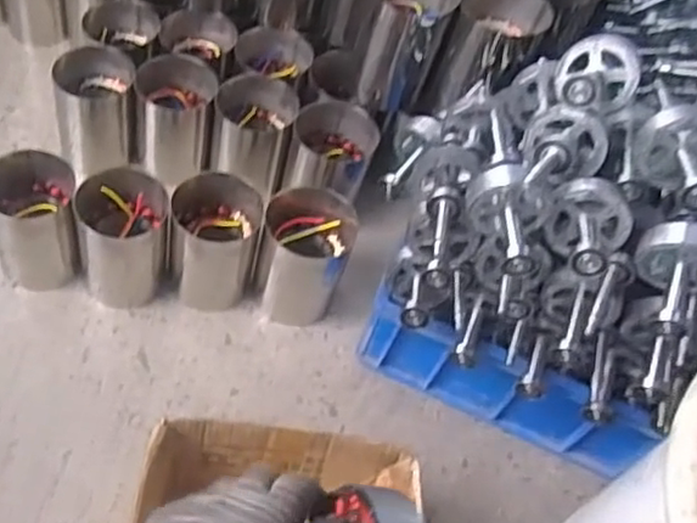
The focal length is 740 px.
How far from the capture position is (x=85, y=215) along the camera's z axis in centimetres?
95.0

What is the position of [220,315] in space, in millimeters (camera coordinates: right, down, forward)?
(-182, 77, 1014)

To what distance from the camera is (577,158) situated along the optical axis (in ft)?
2.613

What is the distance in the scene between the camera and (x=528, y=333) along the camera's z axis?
35.77 inches

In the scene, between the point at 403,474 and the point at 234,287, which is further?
the point at 234,287

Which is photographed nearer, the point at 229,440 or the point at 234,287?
the point at 229,440

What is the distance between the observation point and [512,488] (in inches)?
37.92

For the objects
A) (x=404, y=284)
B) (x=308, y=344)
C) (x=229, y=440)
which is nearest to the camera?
(x=229, y=440)

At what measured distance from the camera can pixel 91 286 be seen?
0.979m

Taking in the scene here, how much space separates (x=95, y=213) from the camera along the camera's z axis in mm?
958

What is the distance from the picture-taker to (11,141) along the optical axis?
1.110m

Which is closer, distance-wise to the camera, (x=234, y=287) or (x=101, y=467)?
(x=101, y=467)

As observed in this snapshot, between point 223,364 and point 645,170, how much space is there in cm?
53.4

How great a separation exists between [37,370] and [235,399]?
262mm

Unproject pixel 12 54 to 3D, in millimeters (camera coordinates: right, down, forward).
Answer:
(-615, -381, 1271)

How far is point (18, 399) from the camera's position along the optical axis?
868 mm

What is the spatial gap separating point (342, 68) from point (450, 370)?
0.521 metres

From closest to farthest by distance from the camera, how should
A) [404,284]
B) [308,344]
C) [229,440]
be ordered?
1. [229,440]
2. [404,284]
3. [308,344]

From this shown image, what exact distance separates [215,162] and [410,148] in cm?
31.3

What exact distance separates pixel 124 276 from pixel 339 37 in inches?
20.52

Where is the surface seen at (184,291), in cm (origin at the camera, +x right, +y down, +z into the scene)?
(-23.1, 4.2, 100.1)

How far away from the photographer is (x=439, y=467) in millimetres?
951

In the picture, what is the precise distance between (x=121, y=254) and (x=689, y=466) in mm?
676
